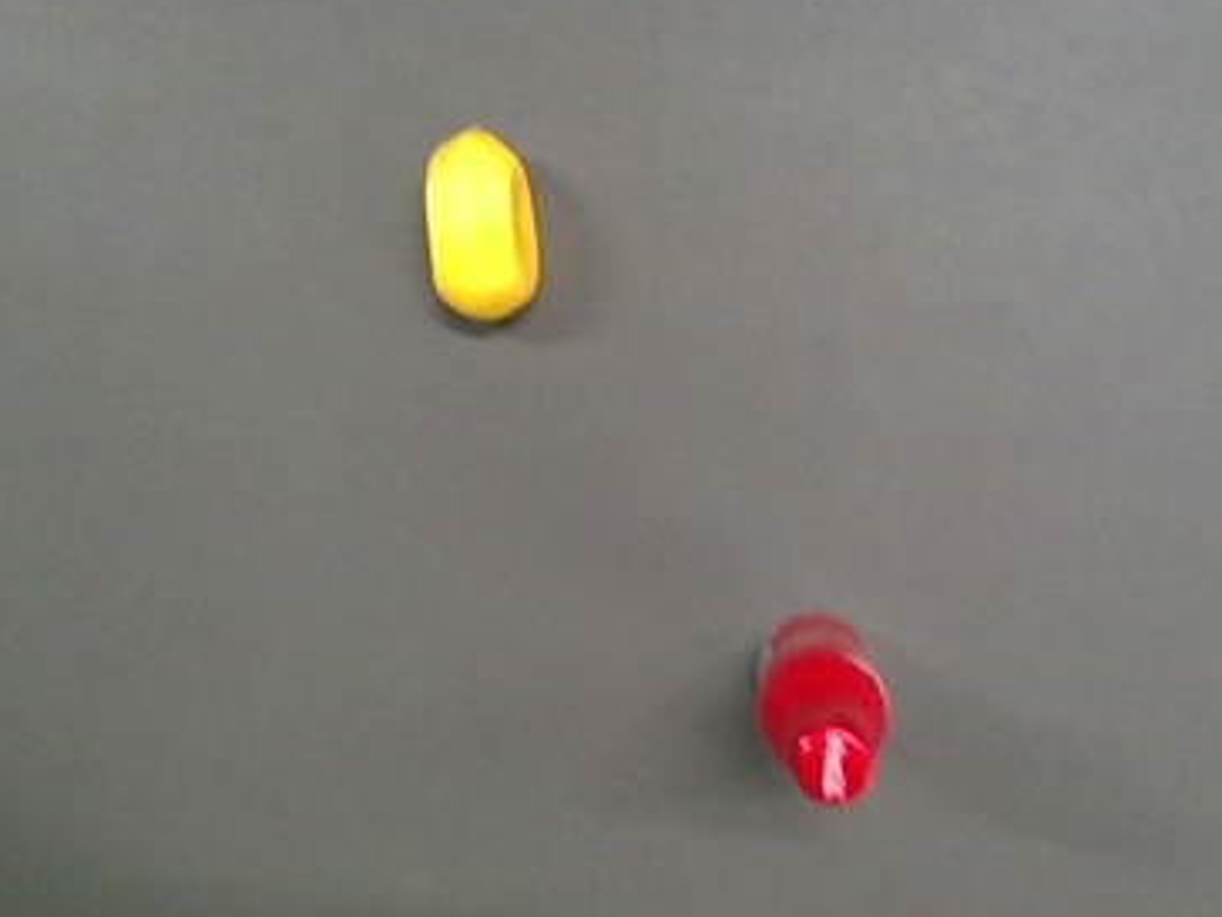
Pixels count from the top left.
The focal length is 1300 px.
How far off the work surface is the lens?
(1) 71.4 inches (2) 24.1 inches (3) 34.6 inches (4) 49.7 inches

(2) 24.1 inches

